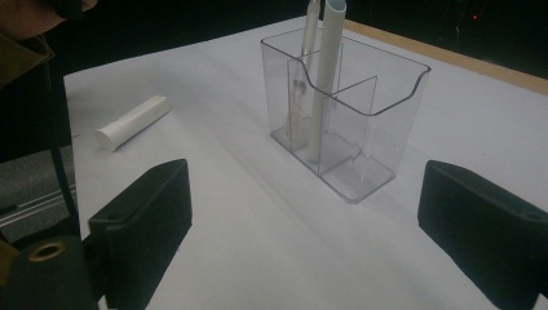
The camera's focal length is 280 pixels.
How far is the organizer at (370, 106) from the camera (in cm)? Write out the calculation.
True size ~ 12.8 cm
Edge pixels: (267, 93), (405, 139)
Size in pixels = sqrt((405 - 267)**2 + (139 - 93)**2) = 145 px
Depth = focal length * true size / size in pixels = 280 * 12.8 / 145 = 24.7 cm
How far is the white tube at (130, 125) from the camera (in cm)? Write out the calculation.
True size ~ 8.9 cm
Edge pixels: (100, 143), (167, 104)
Size in pixels = sqrt((167 - 100)**2 + (143 - 104)**2) = 78 px
Depth = focal length * true size / size in pixels = 280 * 8.9 / 78 = 31.9 cm
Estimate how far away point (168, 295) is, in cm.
18.3
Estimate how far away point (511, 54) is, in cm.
162.6
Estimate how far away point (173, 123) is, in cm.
33.5
